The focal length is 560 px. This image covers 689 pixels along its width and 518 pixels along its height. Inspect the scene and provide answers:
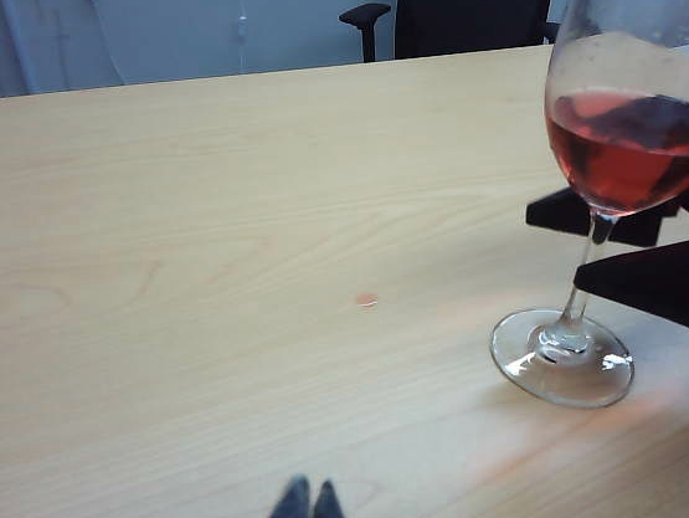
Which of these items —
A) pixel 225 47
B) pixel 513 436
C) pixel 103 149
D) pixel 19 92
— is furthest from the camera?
pixel 225 47

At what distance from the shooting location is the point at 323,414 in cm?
27.3

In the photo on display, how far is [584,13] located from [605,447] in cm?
18.9

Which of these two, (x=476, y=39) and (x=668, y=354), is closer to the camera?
(x=668, y=354)

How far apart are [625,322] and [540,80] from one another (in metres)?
0.492

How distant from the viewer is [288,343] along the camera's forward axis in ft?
1.033

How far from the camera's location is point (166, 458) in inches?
9.93

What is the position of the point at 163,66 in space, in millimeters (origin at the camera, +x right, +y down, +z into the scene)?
(-615, -654, 1976)

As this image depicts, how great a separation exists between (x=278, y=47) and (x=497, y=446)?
205.5 centimetres

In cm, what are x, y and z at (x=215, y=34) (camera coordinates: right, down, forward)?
(-44.2, -77.1, 199.0)

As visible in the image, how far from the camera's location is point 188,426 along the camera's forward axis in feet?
0.876

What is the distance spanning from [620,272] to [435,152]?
338 millimetres

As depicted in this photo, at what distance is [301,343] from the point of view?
315 millimetres

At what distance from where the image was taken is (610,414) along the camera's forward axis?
27.3cm

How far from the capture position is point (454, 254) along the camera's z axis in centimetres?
39.3

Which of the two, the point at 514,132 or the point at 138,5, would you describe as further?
the point at 138,5

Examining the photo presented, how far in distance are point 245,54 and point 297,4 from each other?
25.5cm

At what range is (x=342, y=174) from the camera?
49.8 cm

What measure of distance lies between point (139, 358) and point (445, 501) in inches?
6.87

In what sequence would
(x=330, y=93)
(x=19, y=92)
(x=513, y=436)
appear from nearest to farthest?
(x=513, y=436) → (x=330, y=93) → (x=19, y=92)

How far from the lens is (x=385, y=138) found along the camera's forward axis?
56.5 centimetres

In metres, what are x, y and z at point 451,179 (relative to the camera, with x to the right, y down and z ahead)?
(0.093, -0.069, 0.491)

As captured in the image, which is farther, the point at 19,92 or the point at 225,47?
the point at 225,47
